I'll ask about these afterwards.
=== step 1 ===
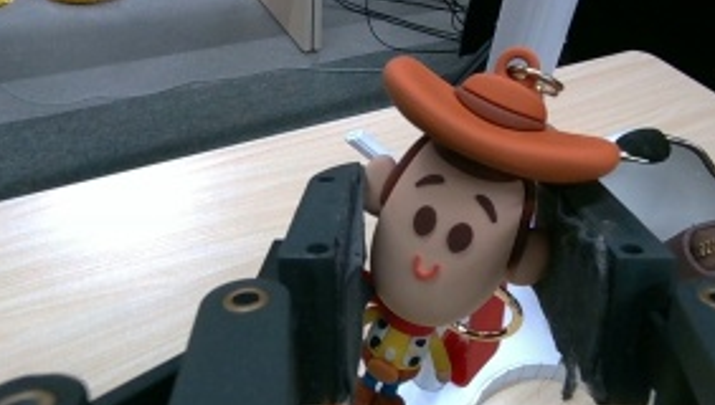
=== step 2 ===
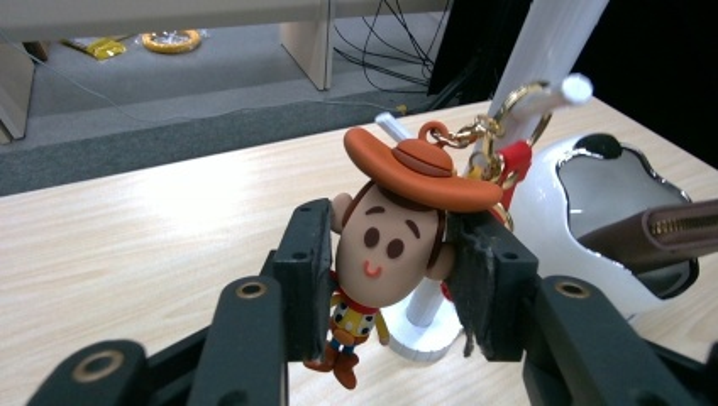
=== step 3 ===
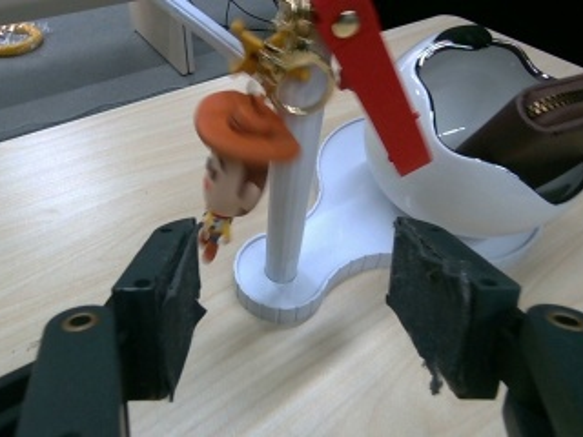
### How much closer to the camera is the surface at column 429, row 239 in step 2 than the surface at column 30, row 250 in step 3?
15.6 cm

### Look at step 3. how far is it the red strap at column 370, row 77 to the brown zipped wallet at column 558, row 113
approx. 9.8 cm

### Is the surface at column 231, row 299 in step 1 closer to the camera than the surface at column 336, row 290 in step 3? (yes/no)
yes

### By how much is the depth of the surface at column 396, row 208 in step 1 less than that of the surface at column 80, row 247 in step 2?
19.1 cm

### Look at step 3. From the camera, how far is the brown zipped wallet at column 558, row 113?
approx. 18.0 cm

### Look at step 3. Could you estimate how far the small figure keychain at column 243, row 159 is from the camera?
approx. 14.4 cm

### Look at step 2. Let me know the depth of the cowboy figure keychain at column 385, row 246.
approx. 8.7 cm

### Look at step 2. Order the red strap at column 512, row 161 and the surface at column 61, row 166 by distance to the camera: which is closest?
the red strap at column 512, row 161

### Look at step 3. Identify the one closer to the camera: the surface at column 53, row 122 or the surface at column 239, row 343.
the surface at column 239, row 343

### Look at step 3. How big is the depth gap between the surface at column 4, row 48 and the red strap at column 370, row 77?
approx. 135.6 cm

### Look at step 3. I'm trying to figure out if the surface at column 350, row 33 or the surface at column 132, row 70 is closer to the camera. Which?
the surface at column 350, row 33

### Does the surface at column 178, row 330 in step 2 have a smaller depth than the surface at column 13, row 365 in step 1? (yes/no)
yes

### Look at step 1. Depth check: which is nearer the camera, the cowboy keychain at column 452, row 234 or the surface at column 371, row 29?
the cowboy keychain at column 452, row 234

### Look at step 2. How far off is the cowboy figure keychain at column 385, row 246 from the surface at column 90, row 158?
approx. 140.7 cm

